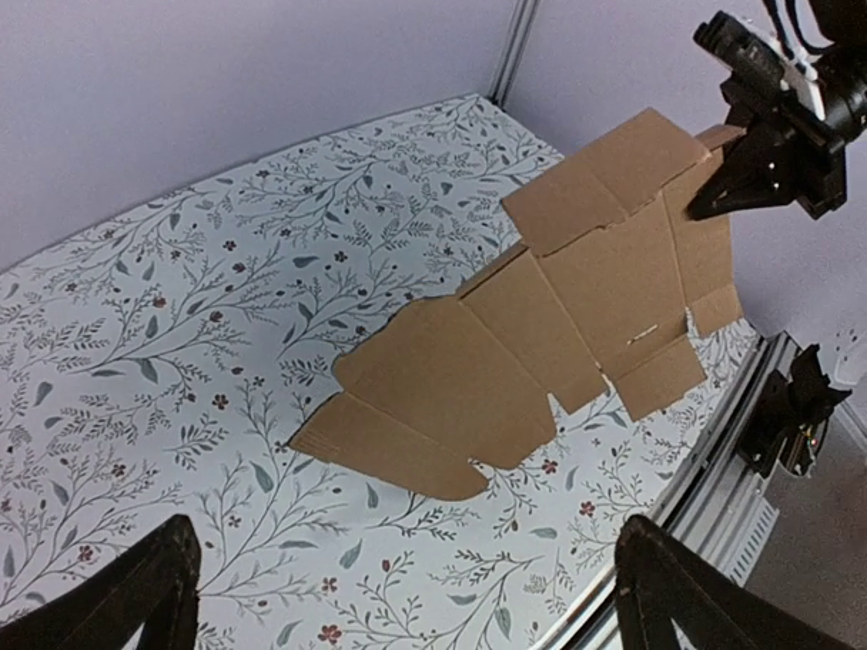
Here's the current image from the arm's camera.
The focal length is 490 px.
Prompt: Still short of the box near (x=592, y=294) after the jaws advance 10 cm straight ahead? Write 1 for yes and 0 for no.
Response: 1

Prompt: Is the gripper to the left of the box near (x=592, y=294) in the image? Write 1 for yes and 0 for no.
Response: 1

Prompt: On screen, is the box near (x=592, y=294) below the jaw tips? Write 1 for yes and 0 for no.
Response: 0

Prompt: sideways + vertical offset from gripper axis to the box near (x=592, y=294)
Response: right 11.8 cm, down 3.4 cm

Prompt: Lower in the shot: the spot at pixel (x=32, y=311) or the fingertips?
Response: the fingertips

